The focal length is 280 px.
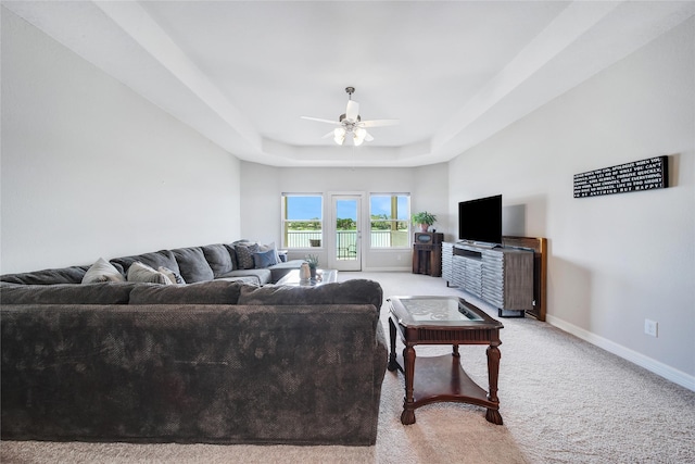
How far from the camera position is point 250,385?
1.37 metres

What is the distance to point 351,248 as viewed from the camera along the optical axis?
6.74 metres

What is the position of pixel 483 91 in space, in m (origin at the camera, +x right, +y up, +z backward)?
(1.68, 1.72, -3.44)

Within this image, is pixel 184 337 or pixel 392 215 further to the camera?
pixel 392 215

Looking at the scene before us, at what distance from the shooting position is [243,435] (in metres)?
1.41

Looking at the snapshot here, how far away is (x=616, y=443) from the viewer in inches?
57.5

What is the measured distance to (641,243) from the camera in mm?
2279

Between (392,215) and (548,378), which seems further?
(392,215)

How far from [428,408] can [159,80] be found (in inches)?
141

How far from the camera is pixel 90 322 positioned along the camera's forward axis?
1348 mm

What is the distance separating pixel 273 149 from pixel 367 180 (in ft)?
7.40

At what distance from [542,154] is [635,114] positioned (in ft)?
3.47

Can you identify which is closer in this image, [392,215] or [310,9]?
[310,9]

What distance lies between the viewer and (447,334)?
5.16ft

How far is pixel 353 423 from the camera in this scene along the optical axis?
1.39 metres

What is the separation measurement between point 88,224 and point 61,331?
1.49 m

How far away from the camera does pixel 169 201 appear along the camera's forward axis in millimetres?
3555

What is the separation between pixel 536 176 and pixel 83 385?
4.45 metres

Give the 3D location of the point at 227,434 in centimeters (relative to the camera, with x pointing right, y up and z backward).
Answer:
(-60, -102, -141)

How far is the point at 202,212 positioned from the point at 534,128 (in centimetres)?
480

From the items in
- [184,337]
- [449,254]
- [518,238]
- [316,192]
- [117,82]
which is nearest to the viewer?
[184,337]

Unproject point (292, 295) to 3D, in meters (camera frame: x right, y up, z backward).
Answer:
(-0.28, -0.32, -1.42)

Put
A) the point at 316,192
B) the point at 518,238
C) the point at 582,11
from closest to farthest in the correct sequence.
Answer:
the point at 582,11
the point at 518,238
the point at 316,192
